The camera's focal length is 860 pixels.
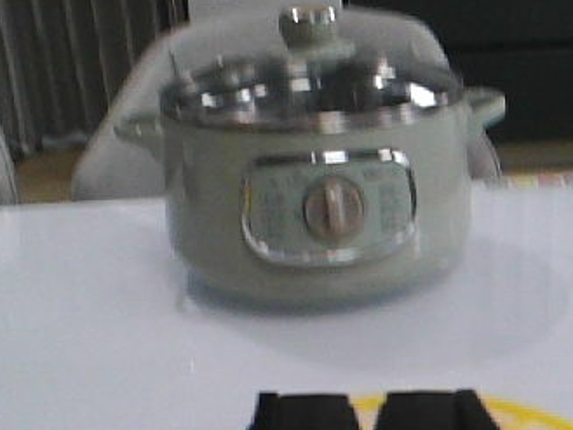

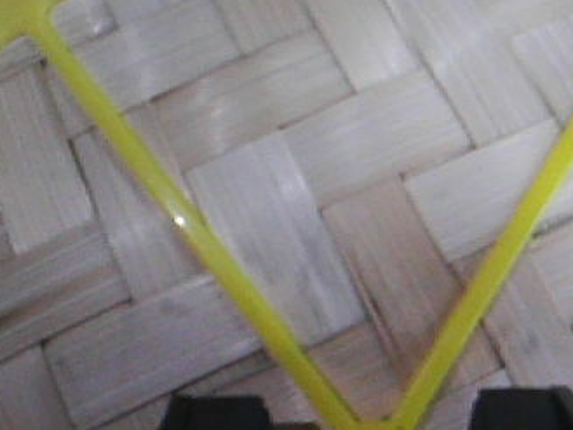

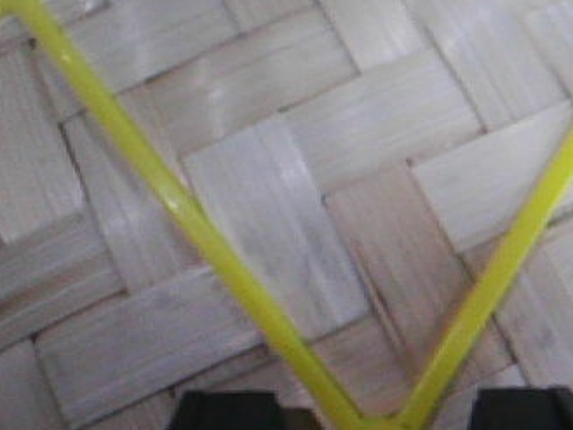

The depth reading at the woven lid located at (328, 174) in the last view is 5 inches.
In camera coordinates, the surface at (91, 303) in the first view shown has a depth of 27 inches.
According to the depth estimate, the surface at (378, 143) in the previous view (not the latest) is 6 inches from the camera.
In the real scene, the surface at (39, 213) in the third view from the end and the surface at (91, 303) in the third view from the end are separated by 10 inches, point to point.
